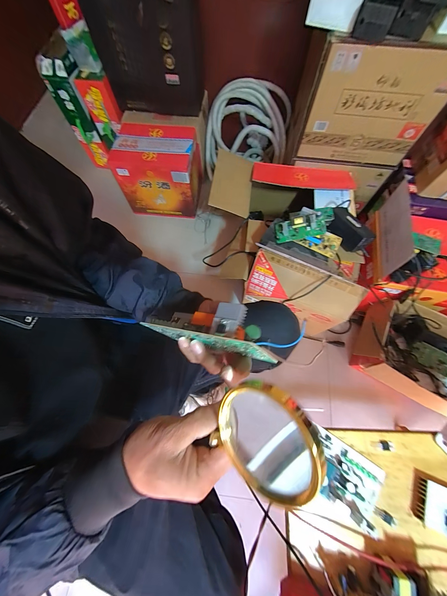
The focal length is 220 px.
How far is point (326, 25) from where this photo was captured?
1.864 feet

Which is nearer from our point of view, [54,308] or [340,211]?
[54,308]

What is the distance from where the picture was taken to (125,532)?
0.354 m

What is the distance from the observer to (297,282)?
63.0 centimetres

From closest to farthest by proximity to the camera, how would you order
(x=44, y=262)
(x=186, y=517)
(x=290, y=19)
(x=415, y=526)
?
(x=44, y=262)
(x=415, y=526)
(x=186, y=517)
(x=290, y=19)

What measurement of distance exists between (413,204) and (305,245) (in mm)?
467

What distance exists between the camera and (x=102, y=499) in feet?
0.680

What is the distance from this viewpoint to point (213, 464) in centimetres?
20.0

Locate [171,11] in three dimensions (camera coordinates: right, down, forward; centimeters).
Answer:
(-15.5, -84.9, 65.2)

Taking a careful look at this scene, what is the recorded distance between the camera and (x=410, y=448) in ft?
0.987

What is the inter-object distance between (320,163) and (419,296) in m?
0.590

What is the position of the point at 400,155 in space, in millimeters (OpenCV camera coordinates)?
(617, -497, 767)

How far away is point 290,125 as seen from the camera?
98.8cm

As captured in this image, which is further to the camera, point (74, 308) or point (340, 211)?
point (340, 211)

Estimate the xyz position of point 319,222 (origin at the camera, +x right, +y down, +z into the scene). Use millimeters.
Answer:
(257, -201, 588)

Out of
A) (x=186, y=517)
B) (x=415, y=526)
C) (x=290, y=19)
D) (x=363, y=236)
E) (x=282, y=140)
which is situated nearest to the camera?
(x=415, y=526)

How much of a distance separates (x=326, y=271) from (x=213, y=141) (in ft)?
2.949

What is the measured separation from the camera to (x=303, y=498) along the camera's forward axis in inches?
6.08

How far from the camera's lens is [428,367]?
2.565ft

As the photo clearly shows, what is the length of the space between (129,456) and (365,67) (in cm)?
97.5

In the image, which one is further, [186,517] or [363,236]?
[363,236]

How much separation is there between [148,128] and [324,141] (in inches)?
27.41

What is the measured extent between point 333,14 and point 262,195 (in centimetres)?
52.6
